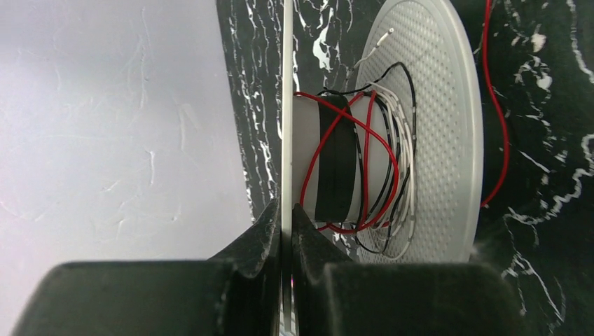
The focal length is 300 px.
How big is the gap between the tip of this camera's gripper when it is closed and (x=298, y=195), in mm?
8

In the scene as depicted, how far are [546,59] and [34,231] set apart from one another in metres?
0.589

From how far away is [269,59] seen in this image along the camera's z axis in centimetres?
40.0

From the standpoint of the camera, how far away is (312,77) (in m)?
0.331

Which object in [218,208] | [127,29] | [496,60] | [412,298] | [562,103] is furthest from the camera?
[218,208]

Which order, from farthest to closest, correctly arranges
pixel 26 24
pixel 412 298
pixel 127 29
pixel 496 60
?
pixel 127 29
pixel 26 24
pixel 496 60
pixel 412 298

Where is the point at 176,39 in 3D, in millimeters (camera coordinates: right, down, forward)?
(-197, -225, 514)

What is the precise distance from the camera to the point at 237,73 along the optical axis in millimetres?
490

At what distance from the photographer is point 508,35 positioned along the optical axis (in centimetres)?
17.3

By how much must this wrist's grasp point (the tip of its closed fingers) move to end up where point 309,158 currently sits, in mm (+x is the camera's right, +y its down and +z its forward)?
(11, -24, 2)

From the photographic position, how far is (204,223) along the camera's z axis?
557 mm

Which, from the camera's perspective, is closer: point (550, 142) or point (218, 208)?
point (550, 142)

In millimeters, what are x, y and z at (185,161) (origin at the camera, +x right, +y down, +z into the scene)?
(-187, -17, 533)

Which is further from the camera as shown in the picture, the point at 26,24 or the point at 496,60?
the point at 26,24

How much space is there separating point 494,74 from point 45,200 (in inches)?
21.64

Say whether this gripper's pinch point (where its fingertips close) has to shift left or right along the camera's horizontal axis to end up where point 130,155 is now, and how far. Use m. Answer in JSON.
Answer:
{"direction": "left", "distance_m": 0.258}

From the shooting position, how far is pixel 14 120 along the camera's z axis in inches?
16.15

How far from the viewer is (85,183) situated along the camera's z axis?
0.457 metres

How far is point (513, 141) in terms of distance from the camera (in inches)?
7.13

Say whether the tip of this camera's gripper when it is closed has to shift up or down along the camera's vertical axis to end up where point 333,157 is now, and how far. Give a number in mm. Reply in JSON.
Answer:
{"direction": "up", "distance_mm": 24}

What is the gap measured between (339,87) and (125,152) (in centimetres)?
36.8

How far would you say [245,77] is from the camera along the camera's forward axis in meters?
0.469

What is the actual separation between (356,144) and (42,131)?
18.70 inches

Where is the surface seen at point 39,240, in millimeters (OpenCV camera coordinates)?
(-363, 100, 431)

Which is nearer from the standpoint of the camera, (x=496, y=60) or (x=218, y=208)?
(x=496, y=60)

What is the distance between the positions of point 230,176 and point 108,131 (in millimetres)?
213

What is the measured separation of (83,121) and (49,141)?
0.052 metres
